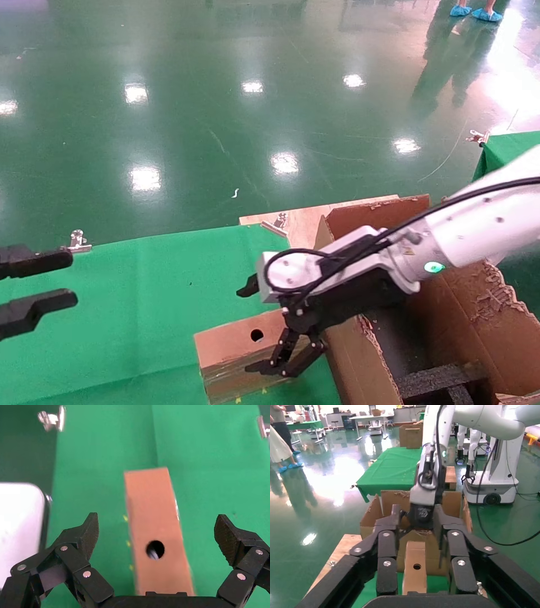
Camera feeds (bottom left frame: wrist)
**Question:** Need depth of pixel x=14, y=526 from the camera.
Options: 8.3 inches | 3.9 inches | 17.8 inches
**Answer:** 17.8 inches

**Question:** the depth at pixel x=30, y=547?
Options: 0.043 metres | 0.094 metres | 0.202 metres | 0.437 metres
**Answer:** 0.437 metres

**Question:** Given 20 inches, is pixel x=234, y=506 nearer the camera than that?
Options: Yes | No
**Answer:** Yes

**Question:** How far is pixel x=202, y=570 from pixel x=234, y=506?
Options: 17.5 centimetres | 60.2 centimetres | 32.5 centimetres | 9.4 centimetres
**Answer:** 17.5 centimetres

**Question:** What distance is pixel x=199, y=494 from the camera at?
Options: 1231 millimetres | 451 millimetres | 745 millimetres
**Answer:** 451 millimetres

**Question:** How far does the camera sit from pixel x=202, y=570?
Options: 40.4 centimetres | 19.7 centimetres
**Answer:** 40.4 centimetres

